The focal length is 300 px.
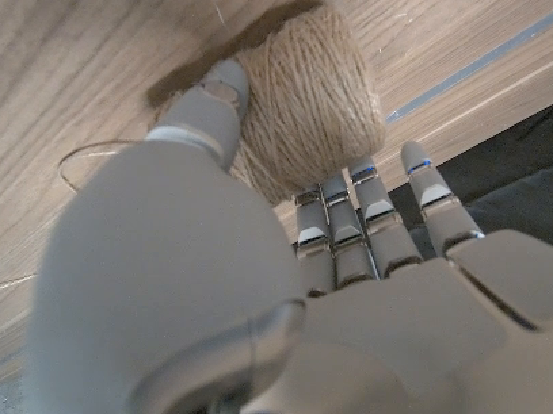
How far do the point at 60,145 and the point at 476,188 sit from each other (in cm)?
51.8

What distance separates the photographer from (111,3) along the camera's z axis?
0.12m

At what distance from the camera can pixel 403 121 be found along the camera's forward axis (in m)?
0.29

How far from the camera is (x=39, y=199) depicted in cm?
20.9

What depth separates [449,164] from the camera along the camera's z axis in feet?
1.58

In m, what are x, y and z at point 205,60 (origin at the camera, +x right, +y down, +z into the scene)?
(-0.034, -0.066, 0.154)

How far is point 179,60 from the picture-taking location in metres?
0.15

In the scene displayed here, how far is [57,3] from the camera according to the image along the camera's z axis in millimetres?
116

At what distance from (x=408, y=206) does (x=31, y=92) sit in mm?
492

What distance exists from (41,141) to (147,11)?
88 mm

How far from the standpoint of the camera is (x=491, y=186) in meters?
0.44

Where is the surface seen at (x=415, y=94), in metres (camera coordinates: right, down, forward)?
(0.120, -0.090, 0.247)

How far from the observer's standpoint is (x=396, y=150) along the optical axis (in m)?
0.35

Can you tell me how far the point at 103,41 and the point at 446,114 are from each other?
311 millimetres

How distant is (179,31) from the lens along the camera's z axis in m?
0.14

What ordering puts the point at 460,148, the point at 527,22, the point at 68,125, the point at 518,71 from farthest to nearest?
the point at 460,148, the point at 518,71, the point at 527,22, the point at 68,125

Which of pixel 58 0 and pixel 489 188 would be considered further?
pixel 489 188

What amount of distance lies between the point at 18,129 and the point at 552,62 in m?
0.44

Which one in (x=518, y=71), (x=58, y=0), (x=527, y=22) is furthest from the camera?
(x=518, y=71)

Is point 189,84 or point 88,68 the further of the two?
point 189,84

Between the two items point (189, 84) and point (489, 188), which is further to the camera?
point (489, 188)

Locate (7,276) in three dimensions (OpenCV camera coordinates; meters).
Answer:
(-0.226, 0.055, 0.288)

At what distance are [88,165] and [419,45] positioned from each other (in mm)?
220
